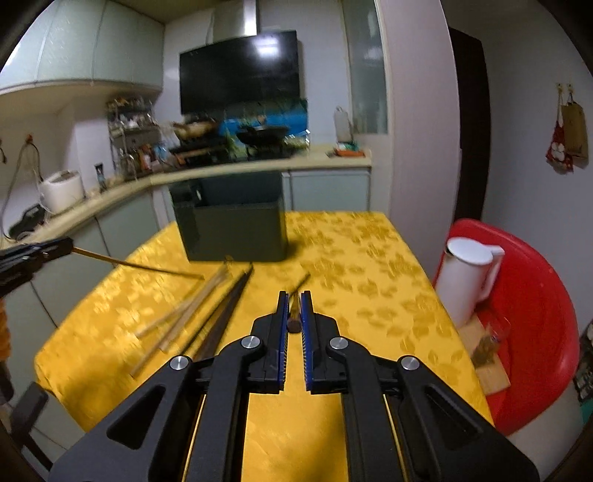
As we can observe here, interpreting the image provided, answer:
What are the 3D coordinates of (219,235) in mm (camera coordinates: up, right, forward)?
(14, -138, 403)

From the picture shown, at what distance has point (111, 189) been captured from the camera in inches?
39.92

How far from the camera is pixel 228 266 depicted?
418 mm

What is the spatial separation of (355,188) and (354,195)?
0.034m

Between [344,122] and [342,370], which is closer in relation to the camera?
[342,370]

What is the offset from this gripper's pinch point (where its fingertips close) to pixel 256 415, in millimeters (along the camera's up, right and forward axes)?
(-127, -38, 41)

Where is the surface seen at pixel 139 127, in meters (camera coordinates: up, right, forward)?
(0.798, -1.071, 1.156)

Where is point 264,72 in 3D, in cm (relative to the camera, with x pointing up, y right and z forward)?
(108.9, -18.9, 114.5)

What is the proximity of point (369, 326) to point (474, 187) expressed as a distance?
198.7cm

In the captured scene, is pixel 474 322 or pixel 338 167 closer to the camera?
pixel 474 322

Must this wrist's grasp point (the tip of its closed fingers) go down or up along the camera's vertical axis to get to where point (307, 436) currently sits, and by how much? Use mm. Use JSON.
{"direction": "down", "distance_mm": 135}

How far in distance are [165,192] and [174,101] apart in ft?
2.814

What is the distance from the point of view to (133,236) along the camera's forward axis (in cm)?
96.3

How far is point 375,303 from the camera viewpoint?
304mm

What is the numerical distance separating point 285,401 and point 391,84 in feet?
2.940

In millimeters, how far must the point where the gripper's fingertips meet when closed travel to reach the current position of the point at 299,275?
254

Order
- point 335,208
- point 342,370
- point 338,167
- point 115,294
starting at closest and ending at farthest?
1. point 342,370
2. point 115,294
3. point 338,167
4. point 335,208

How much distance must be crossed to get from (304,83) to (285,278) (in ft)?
4.792

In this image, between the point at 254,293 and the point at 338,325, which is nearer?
the point at 338,325

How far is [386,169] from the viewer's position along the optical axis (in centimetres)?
80.6

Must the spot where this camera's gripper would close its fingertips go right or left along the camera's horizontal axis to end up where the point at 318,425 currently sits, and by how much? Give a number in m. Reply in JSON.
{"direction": "right", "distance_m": 0.020}

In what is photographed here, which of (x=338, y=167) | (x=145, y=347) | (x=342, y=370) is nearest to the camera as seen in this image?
(x=342, y=370)

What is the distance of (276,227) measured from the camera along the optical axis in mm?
388

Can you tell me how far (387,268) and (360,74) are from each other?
116.8 cm

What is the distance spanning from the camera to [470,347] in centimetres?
42.3

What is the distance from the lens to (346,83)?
1.261 metres

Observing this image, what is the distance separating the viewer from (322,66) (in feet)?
3.971
